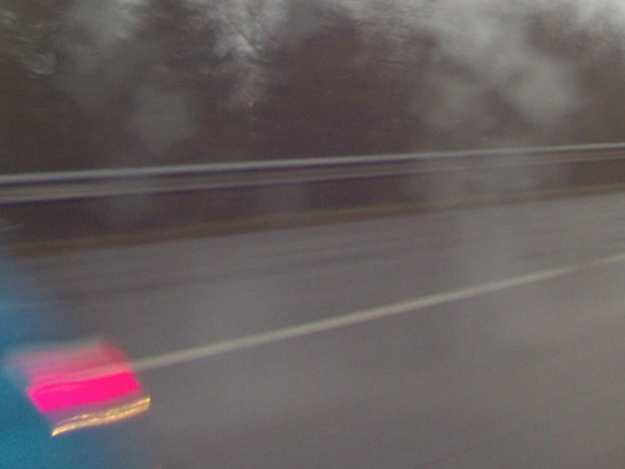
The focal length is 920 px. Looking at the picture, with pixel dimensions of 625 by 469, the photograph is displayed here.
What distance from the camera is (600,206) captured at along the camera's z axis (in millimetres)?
12661

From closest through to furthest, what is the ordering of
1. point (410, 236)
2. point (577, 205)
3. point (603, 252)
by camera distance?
point (603, 252) < point (410, 236) < point (577, 205)

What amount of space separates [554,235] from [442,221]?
5.09ft

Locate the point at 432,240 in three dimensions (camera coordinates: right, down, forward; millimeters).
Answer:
(1279, 51, 9793)

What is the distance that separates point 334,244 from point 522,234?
7.20 ft

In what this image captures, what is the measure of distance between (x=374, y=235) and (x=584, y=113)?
11644mm

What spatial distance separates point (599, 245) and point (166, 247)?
4.35m

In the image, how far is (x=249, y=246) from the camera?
367 inches

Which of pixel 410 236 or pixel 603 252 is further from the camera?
pixel 410 236

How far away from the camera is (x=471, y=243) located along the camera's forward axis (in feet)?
31.4

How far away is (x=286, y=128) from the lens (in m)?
16.7

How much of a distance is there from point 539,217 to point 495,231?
1400 mm

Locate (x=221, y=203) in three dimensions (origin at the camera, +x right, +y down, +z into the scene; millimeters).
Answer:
(-1487, -507, 15450)

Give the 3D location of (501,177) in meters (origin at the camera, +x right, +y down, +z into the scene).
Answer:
(3.90, -1.13, 18.87)

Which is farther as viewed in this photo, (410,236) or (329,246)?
(410,236)

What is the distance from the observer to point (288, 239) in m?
9.85

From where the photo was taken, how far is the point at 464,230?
10.4m

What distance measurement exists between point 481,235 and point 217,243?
287 centimetres

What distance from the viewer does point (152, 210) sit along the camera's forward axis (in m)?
16.0

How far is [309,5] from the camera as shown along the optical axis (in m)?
30.7

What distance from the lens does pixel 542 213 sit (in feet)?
39.4

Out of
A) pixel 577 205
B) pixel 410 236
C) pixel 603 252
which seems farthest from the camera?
pixel 577 205
